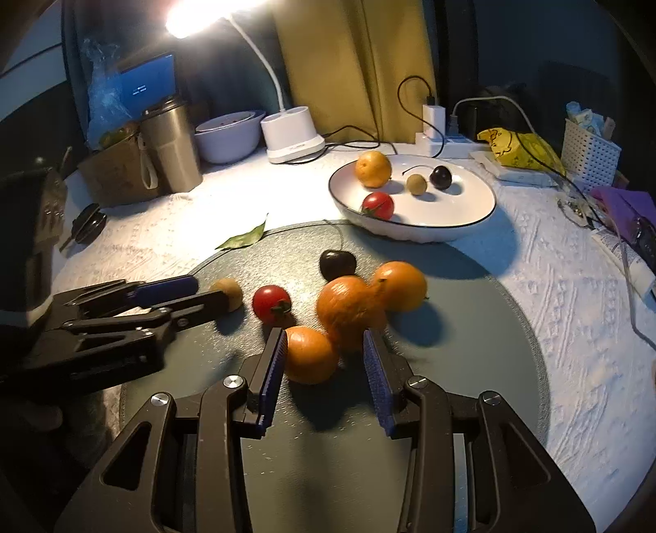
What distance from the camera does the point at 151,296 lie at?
157 mm

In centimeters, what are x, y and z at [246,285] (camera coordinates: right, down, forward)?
(-6.6, 1.5, 20.5)

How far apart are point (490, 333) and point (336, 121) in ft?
1.445

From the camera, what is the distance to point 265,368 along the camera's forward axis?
8.7cm

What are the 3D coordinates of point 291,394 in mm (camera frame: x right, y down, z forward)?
(-20, 75, 137)

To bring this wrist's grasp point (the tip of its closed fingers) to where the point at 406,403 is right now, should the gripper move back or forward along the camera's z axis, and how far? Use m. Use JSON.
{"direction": "back", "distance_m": 0.058}

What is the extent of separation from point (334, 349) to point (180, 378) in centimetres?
11.6

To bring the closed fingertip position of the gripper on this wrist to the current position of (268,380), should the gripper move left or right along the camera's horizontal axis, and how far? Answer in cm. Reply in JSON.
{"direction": "left", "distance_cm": 2.1}

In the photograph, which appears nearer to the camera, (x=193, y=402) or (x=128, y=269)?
(x=193, y=402)

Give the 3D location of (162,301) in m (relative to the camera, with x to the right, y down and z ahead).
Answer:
(-0.125, 0.025, 0.164)

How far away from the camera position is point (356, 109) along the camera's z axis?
1.299 feet

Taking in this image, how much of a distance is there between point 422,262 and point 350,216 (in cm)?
7.3

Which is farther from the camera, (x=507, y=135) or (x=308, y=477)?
(x=507, y=135)

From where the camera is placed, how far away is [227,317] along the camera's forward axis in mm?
183

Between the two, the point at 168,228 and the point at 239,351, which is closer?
the point at 239,351

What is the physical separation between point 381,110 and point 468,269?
0.351 meters

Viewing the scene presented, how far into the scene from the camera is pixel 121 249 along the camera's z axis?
279mm

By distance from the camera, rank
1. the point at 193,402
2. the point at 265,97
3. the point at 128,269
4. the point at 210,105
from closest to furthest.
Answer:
1. the point at 193,402
2. the point at 128,269
3. the point at 265,97
4. the point at 210,105

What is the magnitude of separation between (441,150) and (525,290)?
0.271 m

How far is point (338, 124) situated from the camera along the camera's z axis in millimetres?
431

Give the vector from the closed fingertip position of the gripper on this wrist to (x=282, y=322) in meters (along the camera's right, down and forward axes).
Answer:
(-0.031, 0.001, 0.041)

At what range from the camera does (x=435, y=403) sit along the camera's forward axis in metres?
0.064

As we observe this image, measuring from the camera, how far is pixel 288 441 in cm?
11.6

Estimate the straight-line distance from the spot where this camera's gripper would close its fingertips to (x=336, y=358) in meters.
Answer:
0.013

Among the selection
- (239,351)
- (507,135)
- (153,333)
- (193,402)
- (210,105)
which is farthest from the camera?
(210,105)

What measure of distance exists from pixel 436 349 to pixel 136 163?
483 millimetres

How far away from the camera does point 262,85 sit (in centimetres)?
36.4
